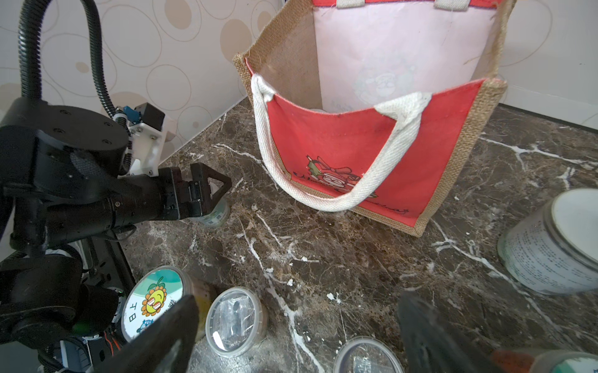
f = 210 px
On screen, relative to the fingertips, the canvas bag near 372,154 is higher.
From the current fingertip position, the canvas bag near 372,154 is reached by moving 7 cm right, 2 cm up and 13 cm forward.
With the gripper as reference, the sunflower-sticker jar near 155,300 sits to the left.
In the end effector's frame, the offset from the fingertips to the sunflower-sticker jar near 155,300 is 18 cm left, 15 cm down and 11 cm forward.
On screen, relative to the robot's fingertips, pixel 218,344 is lower.
